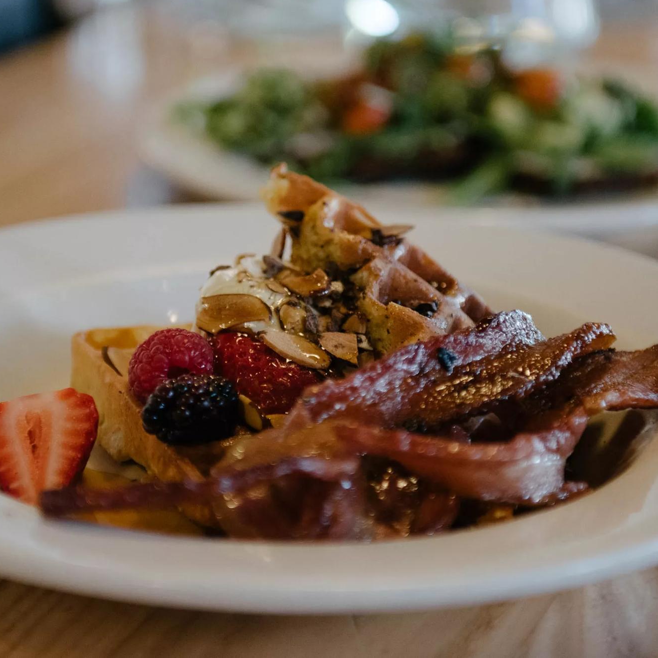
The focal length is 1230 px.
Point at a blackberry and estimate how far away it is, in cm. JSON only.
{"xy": [193, 410], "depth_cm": 31.1}
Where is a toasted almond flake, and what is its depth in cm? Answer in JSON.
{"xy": [230, 311], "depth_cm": 34.0}
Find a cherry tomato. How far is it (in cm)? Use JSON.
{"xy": [538, 87], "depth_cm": 68.7}
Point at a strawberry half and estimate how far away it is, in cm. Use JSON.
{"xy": [37, 441], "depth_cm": 32.0}
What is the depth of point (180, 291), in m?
0.415
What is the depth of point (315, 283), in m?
0.345
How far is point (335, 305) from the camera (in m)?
0.346
